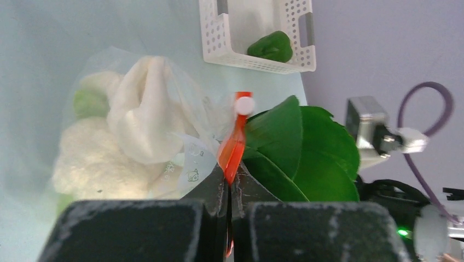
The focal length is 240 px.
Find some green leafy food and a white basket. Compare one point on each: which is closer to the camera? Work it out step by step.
Green leafy food: pixel (91, 105), depth ≈ 30.4 cm
White basket: pixel (219, 54), depth ≈ 39.5 cm
Comparison: 30.4 < 39.5
Closer: green leafy food
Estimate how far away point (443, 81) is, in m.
0.535
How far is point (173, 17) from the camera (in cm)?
39.5
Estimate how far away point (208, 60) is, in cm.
42.9
